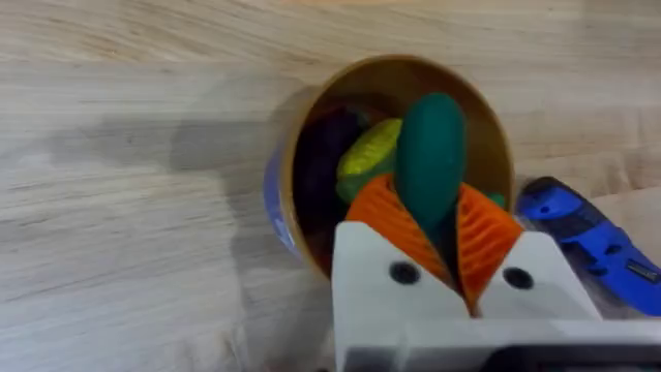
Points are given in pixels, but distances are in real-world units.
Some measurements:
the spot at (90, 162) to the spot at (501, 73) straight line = 32.8cm
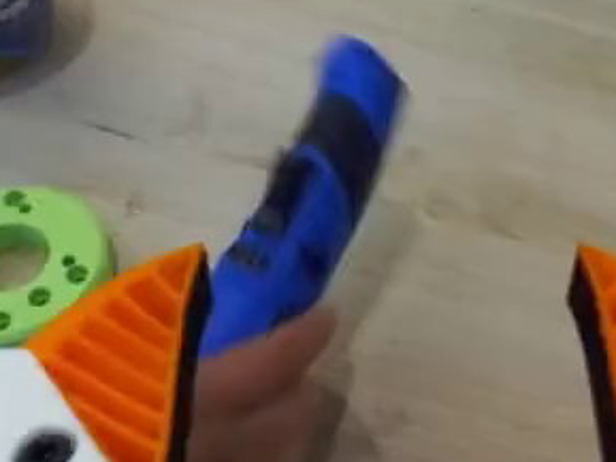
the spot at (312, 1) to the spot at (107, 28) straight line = 9.5cm
